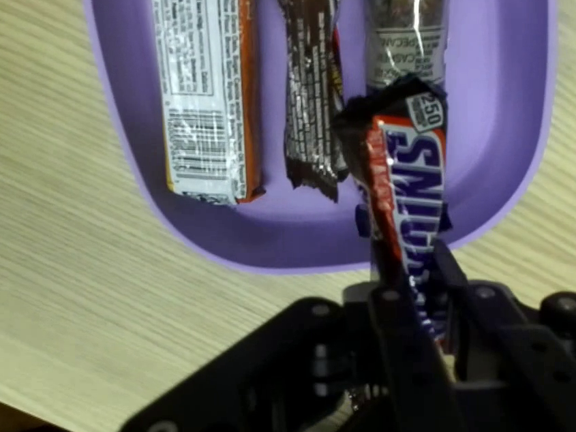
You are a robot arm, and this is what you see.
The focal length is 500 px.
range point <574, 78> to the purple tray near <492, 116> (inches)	1.6
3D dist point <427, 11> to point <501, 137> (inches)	2.8
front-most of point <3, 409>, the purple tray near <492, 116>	purple tray near <492, 116>
